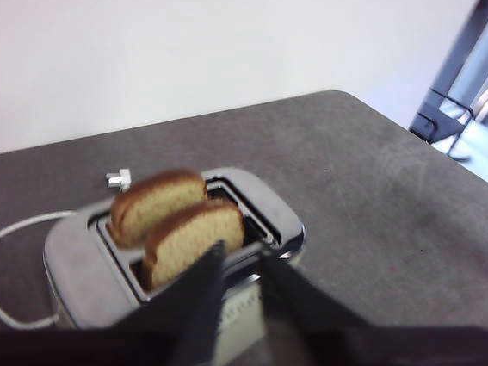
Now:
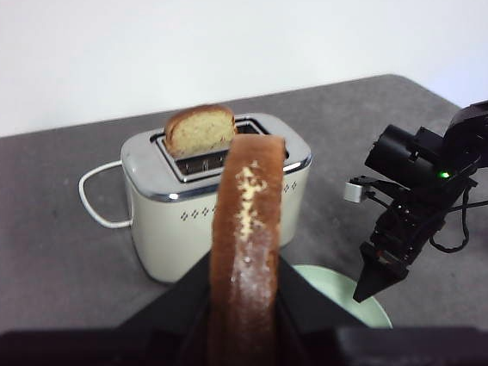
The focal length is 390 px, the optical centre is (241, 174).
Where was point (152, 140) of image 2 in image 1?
[91, 224]
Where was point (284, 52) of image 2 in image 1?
[230, 67]
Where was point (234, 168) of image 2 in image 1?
moved
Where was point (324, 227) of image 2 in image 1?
hidden
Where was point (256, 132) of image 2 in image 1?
[233, 199]
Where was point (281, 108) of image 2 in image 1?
[229, 130]
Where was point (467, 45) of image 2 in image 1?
[401, 59]
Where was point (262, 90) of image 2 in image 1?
[205, 109]
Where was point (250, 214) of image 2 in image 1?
moved
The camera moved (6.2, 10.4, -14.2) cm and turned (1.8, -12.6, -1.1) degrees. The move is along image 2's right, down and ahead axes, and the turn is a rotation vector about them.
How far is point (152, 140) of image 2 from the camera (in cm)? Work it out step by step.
Match in image 1: (91, 224)
Lens distortion: small
Without the rotation = (91, 224) rotated by (-1.8, 12.6, 1.1) degrees = (182, 231)
Parallax in y = 231 - 140 = 91 px
Pixels from centre = 231 - 174 = 57 px
Depth = (focal length * move down - pixels from centre * move ahead) / parallax = (390 * 10.4 - 57 * (-14.2)) / 91 = (4056 - (-809.4)) / 91 = 4865.4 / 91 = 53.5 cm
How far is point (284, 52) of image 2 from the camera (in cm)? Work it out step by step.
Match in image 1: (230, 67)
Lens distortion: small
Without the rotation = (230, 67) rotated by (-1.8, 12.6, 1.1) degrees = (318, 79)
Parallax in x = 318 - 284 = 34 px
Pixels from centre = 318 - 241 = 77 px
Depth = (focal length * move right - pixels from centre * move ahead) / parallax = (390 * 6.2 - 77 * (-14.2)) / 34 = (2418 - (-1093.4)) / 34 = 3511.4 / 34 = 103.3 cm
